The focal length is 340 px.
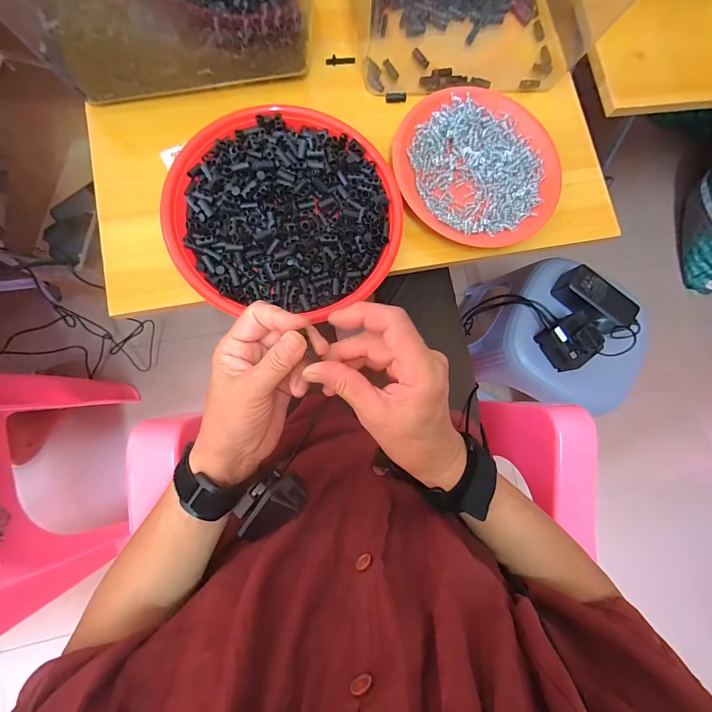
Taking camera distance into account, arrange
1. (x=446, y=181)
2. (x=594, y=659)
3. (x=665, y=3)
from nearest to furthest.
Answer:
(x=594, y=659)
(x=446, y=181)
(x=665, y=3)

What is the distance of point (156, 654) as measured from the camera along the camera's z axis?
0.730 feet

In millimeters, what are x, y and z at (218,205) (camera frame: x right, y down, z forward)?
(-142, -155, 347)

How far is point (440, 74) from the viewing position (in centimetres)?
41.5

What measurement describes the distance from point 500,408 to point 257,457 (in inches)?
14.28

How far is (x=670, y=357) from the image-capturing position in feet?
3.59

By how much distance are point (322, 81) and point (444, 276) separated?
0.967ft

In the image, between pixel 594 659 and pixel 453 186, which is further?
pixel 453 186

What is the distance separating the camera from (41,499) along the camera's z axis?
781mm

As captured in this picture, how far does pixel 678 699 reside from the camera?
7.40 inches

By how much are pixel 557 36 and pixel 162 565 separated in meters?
0.73

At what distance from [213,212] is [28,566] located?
1.977 ft

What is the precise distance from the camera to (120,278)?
0.36 metres

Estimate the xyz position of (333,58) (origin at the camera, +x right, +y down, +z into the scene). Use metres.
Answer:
(-0.027, -0.358, 0.406)

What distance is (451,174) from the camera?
398mm

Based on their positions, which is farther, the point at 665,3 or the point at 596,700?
the point at 665,3

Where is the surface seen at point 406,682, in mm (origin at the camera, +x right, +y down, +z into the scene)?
(27, 176, 182)

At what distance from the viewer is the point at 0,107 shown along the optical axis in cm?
51.6

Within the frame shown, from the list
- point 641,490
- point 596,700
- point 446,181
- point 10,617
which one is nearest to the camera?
point 596,700

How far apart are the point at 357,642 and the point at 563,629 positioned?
5.73 inches

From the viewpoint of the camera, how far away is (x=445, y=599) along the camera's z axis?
209mm

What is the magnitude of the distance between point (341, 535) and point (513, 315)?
1.658 ft

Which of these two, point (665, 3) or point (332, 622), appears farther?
point (665, 3)
